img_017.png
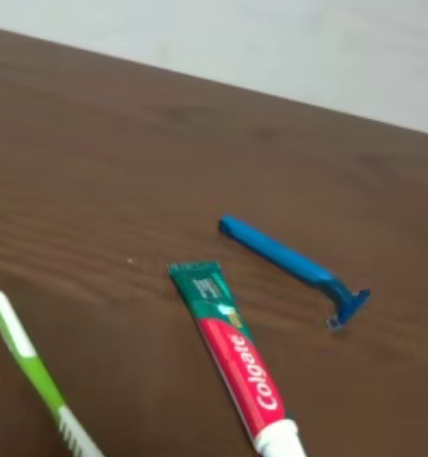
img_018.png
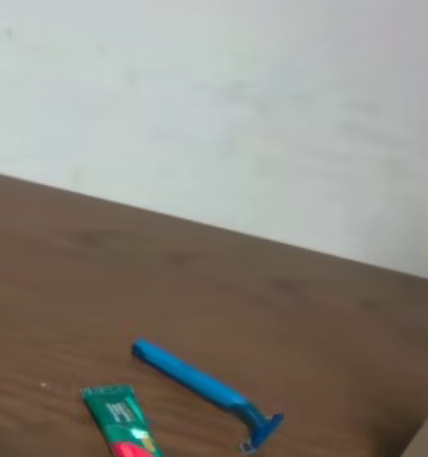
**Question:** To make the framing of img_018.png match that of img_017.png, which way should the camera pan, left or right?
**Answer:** left

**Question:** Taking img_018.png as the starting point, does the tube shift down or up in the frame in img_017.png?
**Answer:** up

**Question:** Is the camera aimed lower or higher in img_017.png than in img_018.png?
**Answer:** lower

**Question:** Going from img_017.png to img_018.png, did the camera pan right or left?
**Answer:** right

